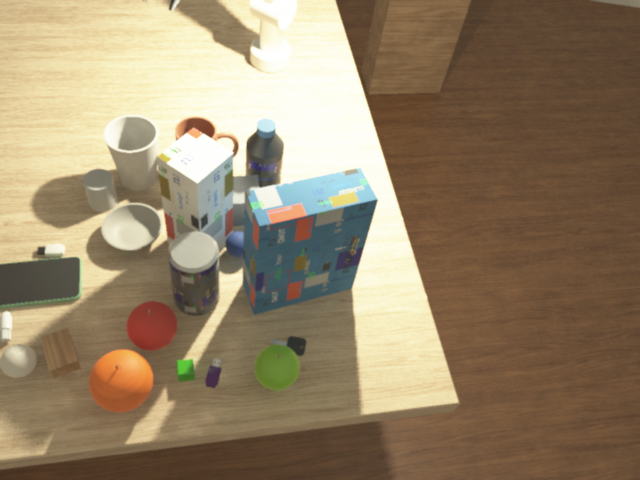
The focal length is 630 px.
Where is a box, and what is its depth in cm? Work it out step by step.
Location: (197, 187)
Edges: (161, 189), (232, 189)
Span in the image = 232 - 161 = 71 px
Physical span ~ 9.7 cm
Distance from the camera = focal length * physical span / span in the image = 630 * 9.7 / 71 = 86.1 cm
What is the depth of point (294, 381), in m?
0.835
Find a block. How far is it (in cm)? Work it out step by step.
Location: (60, 353)
Edges: (53, 332), (66, 373)
Span in the image = sqrt((66 - 53)**2 + (373 - 332)**2) = 43 px
Physical span ~ 5.8 cm
Distance from the camera = focal length * physical span / span in the image = 630 * 5.8 / 43 = 85.0 cm
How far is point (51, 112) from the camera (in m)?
1.108
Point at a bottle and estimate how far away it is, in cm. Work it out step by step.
Location: (265, 153)
Edges: (246, 153), (283, 153)
Span in the image = 283 - 246 = 37 px
Physical span ~ 5.7 cm
Distance from the camera = focal length * physical span / span in the image = 630 * 5.7 / 37 = 97.1 cm
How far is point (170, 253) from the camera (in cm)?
81.7
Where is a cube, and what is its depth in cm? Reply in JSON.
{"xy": [185, 370], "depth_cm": 83.0}
